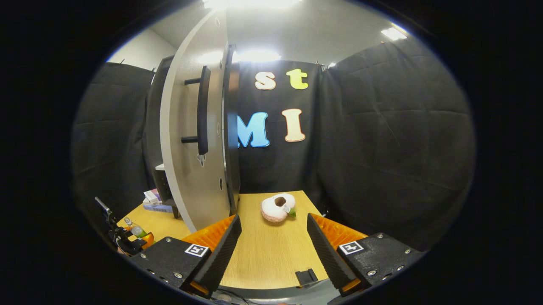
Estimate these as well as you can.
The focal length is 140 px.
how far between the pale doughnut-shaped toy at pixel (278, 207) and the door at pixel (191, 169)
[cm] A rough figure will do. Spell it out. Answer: Fifty centimetres
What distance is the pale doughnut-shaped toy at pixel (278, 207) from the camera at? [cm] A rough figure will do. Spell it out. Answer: Fifty-nine centimetres
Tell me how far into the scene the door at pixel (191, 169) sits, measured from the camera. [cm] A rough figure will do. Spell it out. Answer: Nineteen centimetres
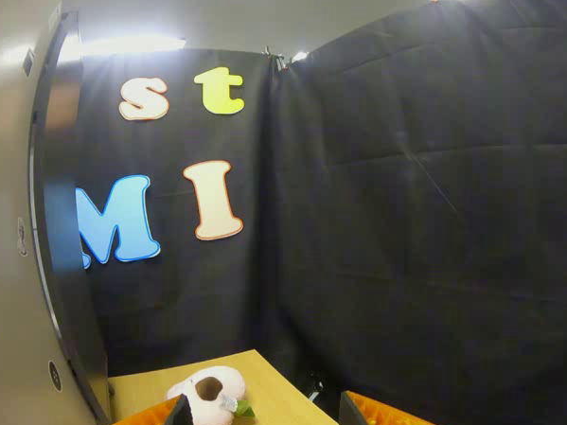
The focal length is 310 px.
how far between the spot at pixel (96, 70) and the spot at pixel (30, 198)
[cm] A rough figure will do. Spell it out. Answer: Ninety-six centimetres
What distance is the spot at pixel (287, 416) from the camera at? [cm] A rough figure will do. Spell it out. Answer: Fifty centimetres
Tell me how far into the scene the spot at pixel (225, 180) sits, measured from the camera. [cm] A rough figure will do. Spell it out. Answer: One hundred centimetres
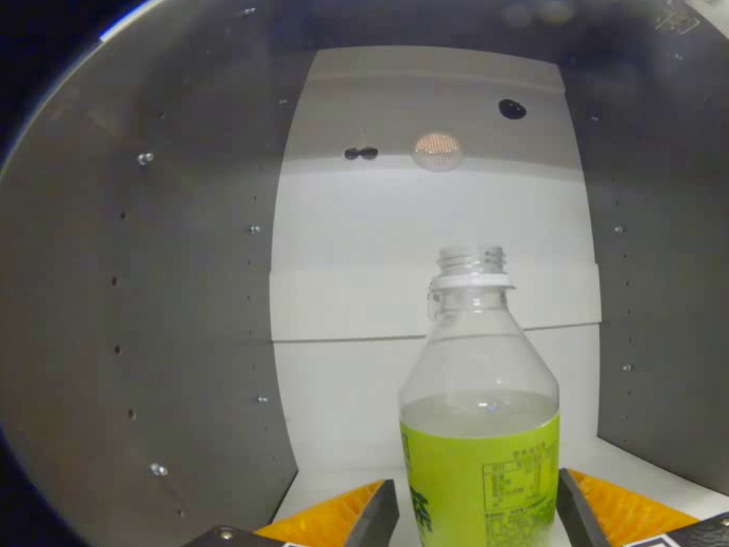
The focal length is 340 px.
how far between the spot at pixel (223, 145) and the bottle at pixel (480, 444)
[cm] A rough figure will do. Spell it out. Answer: Twenty-seven centimetres
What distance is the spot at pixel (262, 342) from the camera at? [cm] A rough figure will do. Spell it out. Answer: Thirty-two centimetres
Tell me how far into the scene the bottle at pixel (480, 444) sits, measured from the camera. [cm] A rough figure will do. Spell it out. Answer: Nine centimetres
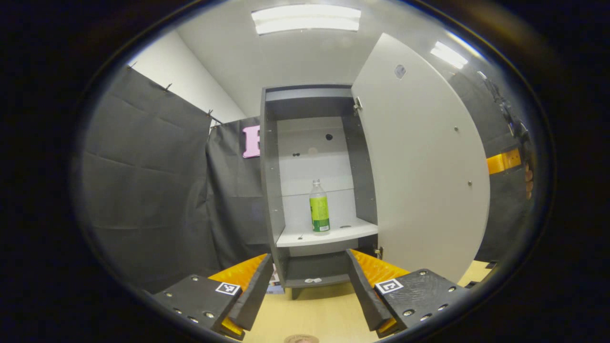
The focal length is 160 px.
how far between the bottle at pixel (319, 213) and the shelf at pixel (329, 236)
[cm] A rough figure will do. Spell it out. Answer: Ten centimetres
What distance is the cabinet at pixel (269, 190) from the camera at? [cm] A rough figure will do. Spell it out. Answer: Fifty centimetres
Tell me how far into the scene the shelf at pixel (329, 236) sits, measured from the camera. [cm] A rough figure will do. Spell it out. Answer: Fifty centimetres
